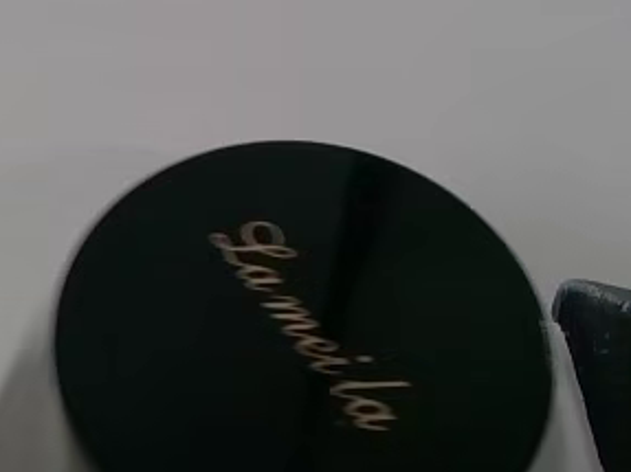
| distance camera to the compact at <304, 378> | 3.6 inches |
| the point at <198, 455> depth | 3.3 inches |
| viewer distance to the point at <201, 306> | 3.7 inches |
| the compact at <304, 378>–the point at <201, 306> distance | 0.5 inches |
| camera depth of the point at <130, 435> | 3.4 inches |
